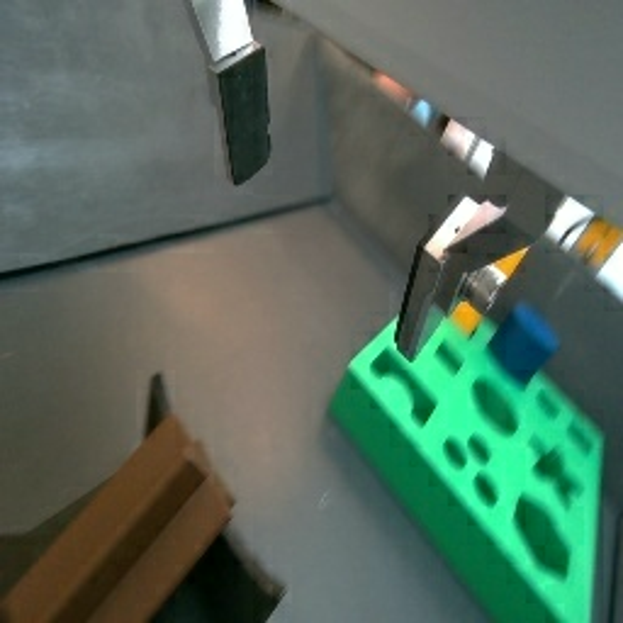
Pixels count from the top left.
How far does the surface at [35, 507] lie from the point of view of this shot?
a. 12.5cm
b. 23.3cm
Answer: b. 23.3cm
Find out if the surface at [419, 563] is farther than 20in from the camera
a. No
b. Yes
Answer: a. No
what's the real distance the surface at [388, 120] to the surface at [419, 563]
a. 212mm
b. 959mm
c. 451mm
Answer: c. 451mm
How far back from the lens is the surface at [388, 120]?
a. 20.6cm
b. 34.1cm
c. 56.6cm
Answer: c. 56.6cm
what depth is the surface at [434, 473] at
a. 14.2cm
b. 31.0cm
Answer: b. 31.0cm
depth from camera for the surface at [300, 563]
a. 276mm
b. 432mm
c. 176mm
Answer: a. 276mm
